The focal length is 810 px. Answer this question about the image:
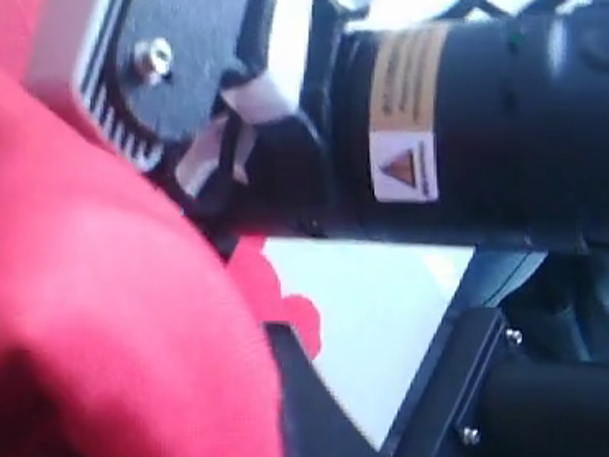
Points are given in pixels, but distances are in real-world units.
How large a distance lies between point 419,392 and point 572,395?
0.256 ft

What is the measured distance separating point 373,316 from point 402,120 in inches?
10.44

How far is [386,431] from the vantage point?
44.6 centimetres

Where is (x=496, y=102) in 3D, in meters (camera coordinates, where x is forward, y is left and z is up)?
(0.182, -0.042, 0.028)

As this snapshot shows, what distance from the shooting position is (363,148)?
194 millimetres

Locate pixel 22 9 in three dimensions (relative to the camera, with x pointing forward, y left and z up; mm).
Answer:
(276, 100, 78)

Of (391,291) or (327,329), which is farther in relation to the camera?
(391,291)

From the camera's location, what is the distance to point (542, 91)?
0.18 metres

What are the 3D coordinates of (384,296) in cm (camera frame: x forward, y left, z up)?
(45.3, -4.4, -3.7)

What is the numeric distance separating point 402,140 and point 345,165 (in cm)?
1.6

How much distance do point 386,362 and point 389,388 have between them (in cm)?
1.4

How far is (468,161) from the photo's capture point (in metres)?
0.19

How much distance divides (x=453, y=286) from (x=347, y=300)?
103 mm

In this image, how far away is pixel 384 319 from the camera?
0.45m

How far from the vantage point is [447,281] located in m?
0.50

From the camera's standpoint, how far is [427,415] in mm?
452

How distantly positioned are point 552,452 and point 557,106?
0.30 meters

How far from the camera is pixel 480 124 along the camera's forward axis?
0.18 m

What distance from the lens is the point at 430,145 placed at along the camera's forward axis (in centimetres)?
18.8
